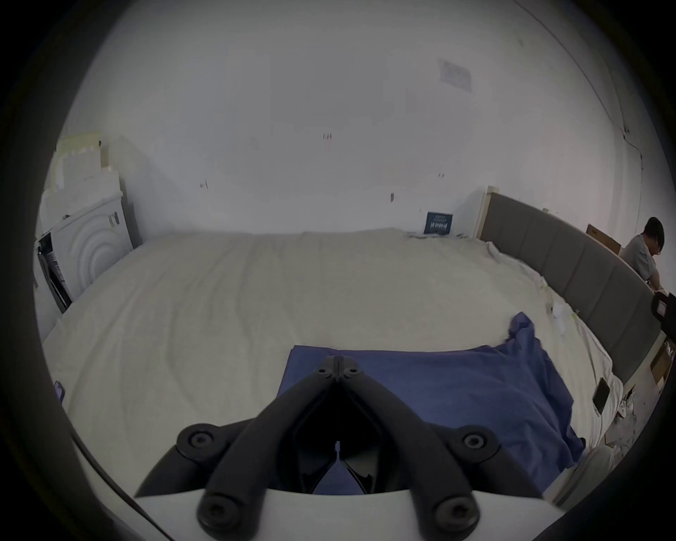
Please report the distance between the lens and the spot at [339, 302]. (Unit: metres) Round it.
0.49 metres
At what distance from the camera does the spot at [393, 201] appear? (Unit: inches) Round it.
38 inches
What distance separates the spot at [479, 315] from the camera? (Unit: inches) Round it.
18 inches
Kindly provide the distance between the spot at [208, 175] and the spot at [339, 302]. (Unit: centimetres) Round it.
94 centimetres
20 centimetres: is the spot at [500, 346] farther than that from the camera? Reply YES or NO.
YES
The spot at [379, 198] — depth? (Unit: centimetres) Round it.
96 centimetres
